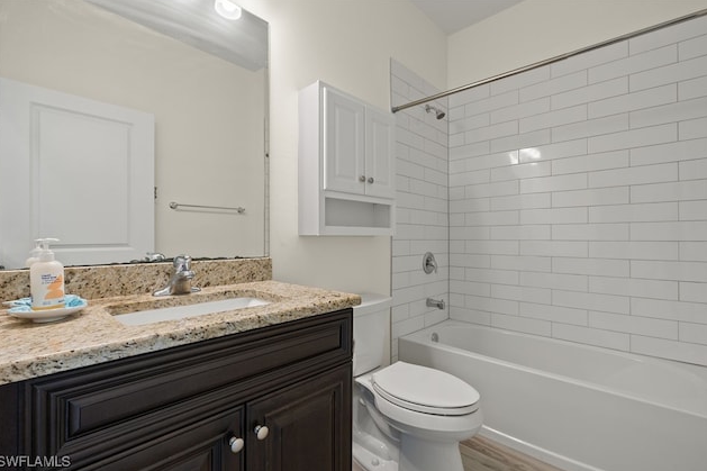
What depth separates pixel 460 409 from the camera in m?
1.29

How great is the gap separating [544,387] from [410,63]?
2.15 metres

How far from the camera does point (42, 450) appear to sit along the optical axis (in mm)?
525

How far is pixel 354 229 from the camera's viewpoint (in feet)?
5.48

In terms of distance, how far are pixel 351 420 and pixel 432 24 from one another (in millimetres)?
2731

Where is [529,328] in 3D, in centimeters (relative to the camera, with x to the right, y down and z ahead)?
(122, 65, 232)

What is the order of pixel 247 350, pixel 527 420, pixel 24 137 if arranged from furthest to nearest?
1. pixel 527 420
2. pixel 24 137
3. pixel 247 350

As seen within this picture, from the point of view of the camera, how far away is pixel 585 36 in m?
2.12

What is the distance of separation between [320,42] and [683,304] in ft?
7.86

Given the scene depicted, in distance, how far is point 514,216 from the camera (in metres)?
2.39

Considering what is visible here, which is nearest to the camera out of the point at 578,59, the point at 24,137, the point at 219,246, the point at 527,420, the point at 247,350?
the point at 247,350

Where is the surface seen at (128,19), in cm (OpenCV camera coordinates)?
(-75, -72, 111)

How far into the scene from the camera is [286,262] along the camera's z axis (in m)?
1.55

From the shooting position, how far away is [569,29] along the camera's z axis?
2171 mm

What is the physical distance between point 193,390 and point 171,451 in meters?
0.11

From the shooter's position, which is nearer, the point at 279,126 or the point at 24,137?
the point at 24,137

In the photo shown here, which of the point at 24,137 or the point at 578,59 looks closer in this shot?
the point at 24,137

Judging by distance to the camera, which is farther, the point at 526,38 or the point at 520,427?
the point at 526,38

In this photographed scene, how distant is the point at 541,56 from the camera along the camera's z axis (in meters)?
2.29

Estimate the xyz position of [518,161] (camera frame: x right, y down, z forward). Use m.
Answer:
(1.17, -0.52, 2.37)

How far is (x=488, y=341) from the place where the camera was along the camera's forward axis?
2444 millimetres

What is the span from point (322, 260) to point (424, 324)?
1109 millimetres

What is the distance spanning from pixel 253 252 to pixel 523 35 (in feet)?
7.82
